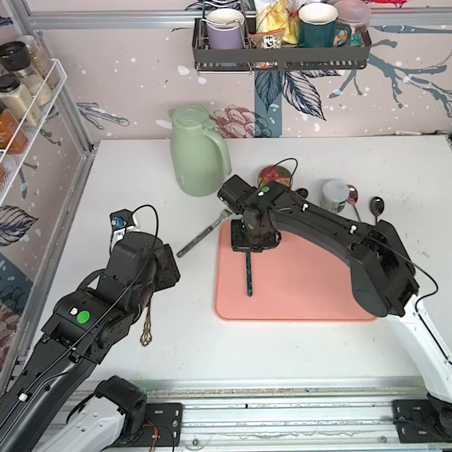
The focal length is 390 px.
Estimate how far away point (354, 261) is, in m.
0.570
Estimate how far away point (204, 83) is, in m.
1.134
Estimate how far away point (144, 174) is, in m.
1.164
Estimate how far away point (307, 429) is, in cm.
74.3
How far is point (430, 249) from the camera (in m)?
0.990
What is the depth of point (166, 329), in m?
0.869
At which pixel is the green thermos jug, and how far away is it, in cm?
(199, 151), 96.7 cm
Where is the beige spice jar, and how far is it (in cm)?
(15, 97), 77.1 cm
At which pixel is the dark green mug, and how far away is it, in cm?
(319, 24), 80.9 cm
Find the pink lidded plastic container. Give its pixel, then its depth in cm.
(357, 13), 86.1 cm
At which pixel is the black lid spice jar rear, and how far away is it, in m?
(14, 55), 0.798 m
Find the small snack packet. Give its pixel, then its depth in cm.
(273, 39), 85.9 cm
